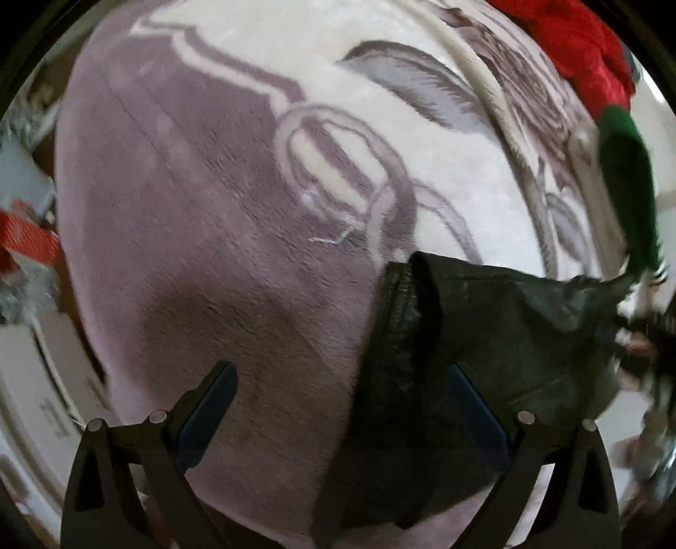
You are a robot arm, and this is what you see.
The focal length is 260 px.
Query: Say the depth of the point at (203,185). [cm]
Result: 15 cm or so.
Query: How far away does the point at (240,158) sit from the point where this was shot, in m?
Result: The depth is 0.16 m.
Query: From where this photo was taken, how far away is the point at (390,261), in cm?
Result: Approximately 18 cm.
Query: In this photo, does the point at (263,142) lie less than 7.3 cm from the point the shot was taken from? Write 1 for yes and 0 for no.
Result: 0
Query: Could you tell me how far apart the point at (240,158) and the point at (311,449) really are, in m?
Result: Around 0.21 m, point to point.
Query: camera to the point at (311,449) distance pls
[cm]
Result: That's 15 cm.
